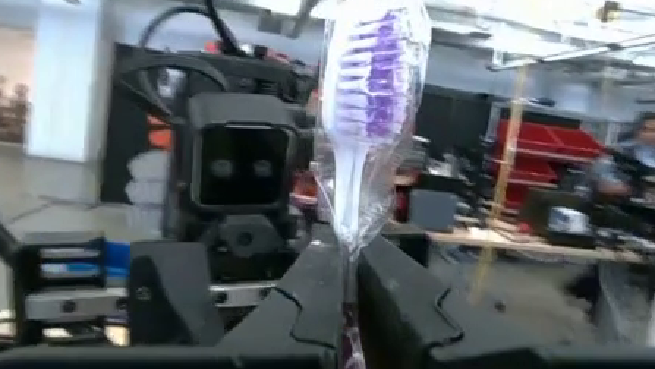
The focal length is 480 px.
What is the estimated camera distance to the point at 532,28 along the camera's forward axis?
187.31 inches

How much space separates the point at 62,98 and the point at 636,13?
18.750ft

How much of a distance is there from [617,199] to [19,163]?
573.2cm

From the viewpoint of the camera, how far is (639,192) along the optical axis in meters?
2.330

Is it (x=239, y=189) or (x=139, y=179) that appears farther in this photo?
(x=139, y=179)

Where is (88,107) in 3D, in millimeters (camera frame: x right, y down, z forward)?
(-2507, -804, 4758)

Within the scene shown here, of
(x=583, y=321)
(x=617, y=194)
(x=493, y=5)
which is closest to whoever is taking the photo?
(x=617, y=194)

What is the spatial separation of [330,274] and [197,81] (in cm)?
20.4

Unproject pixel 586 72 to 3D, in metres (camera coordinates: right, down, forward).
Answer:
(2.613, -1.139, 4.909)

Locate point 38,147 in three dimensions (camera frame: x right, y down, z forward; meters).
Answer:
(-3.056, -0.393, 4.770)

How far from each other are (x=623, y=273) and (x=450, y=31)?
289.8 centimetres

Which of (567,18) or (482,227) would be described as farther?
(567,18)

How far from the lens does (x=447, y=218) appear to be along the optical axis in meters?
2.264

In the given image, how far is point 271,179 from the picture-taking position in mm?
219

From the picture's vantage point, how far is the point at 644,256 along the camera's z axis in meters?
2.394

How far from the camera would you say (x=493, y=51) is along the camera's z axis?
190.56 inches

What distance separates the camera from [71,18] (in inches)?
179.89

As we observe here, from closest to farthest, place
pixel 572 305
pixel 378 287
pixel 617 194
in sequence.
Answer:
pixel 378 287
pixel 617 194
pixel 572 305

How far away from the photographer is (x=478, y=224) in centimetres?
251.3

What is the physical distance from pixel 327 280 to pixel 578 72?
18.257 feet

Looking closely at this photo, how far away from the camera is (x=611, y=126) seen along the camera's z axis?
5020mm

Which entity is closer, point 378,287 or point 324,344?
point 324,344

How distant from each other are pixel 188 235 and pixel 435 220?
211.4 centimetres
